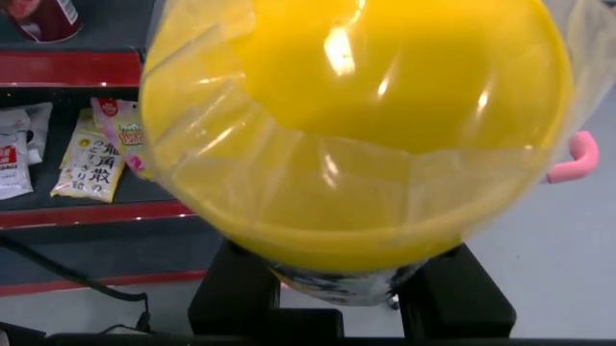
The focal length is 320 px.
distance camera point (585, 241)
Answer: The z-distance from the camera to point (585, 241) is 1337 mm.
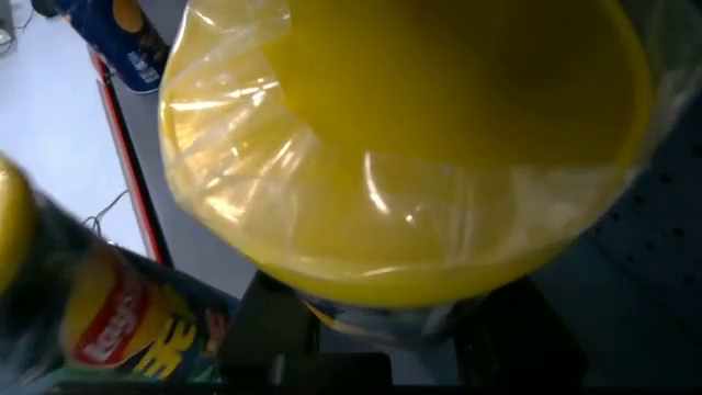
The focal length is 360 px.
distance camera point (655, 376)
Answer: The z-distance from the camera to point (655, 376) is 217 mm.
